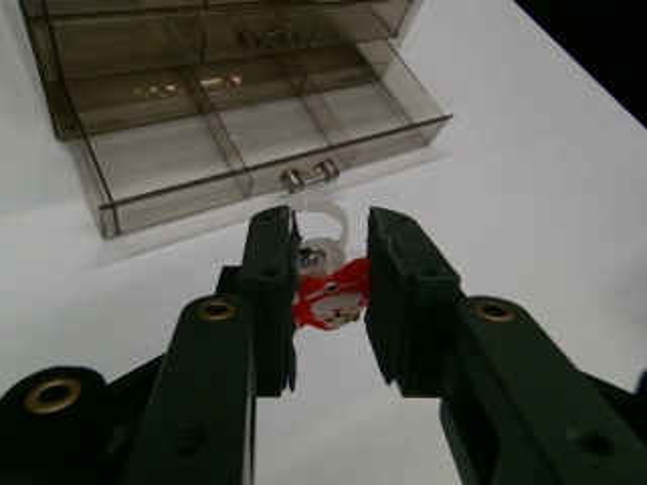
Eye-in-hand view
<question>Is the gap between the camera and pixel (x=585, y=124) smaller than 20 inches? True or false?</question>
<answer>True</answer>
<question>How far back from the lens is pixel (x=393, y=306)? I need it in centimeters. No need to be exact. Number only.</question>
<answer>9</answer>
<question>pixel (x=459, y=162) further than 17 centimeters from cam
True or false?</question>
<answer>True</answer>
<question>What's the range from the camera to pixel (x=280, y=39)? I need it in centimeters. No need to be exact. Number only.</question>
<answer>24</answer>
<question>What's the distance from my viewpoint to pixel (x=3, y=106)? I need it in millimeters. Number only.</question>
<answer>227</answer>
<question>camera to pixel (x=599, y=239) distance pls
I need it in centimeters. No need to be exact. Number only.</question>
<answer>32</answer>
